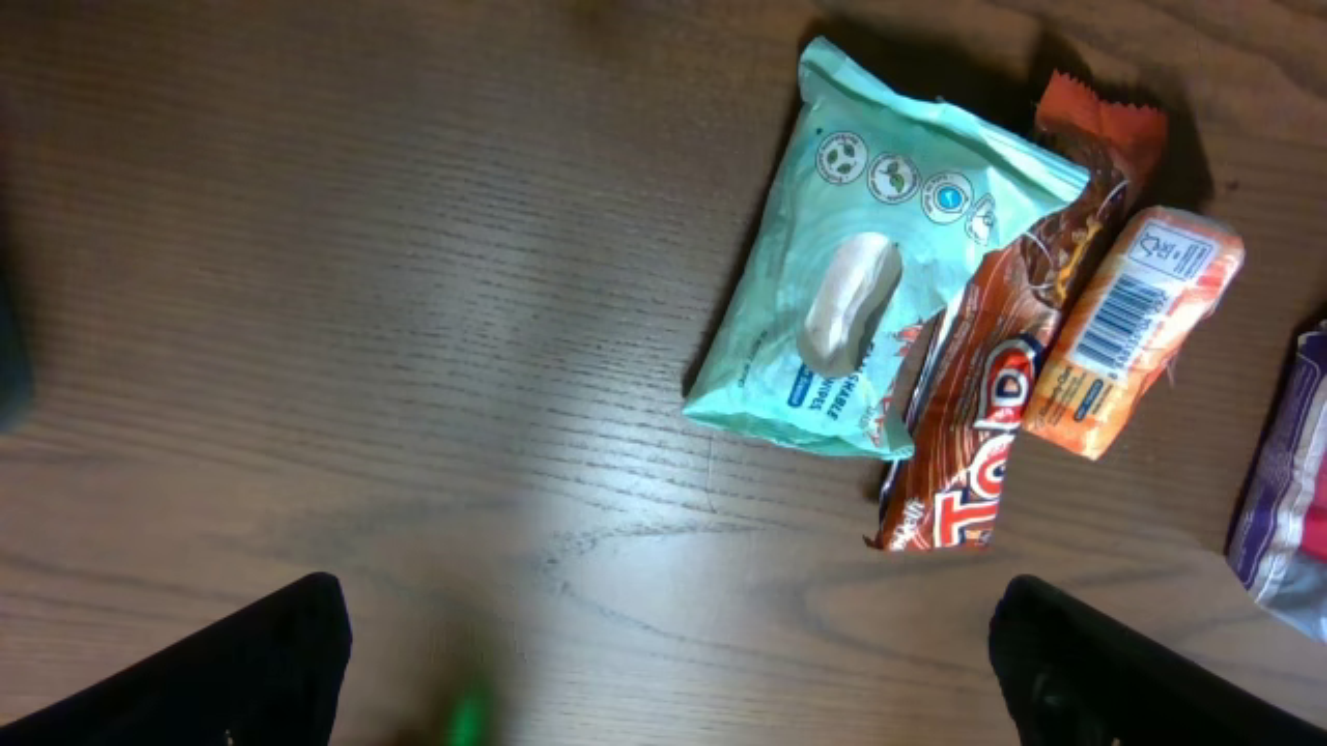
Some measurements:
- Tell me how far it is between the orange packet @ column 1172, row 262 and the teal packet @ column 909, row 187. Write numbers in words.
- nine centimetres
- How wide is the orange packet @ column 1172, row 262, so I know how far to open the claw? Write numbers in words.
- three centimetres
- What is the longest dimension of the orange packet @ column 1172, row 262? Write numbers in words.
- eight centimetres
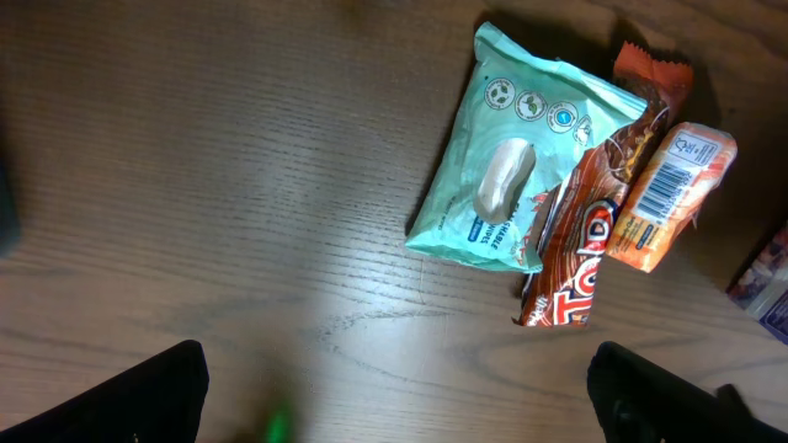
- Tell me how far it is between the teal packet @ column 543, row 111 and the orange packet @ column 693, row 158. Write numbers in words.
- nine centimetres
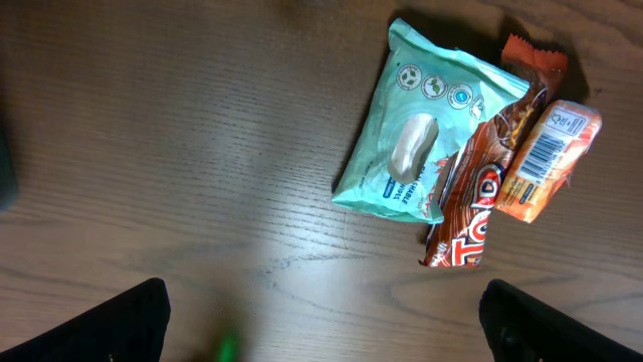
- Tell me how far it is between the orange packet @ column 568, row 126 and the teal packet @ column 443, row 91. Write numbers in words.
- nine centimetres
